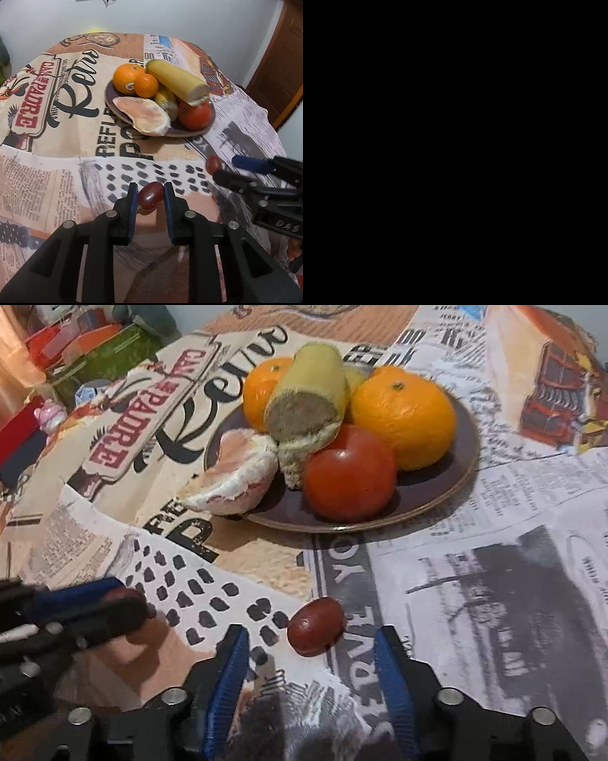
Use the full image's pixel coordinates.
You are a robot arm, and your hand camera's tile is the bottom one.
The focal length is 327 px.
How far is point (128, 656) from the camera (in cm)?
15.0
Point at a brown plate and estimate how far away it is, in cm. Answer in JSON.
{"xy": [470, 455], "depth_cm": 17.7}
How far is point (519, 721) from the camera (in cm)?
6.5
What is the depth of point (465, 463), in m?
0.173
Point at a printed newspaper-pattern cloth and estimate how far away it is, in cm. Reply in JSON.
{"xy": [583, 533], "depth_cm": 14.4}
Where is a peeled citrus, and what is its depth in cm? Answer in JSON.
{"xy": [234, 480], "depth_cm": 16.2}
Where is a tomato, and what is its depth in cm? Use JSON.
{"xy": [351, 479], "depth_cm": 14.6}
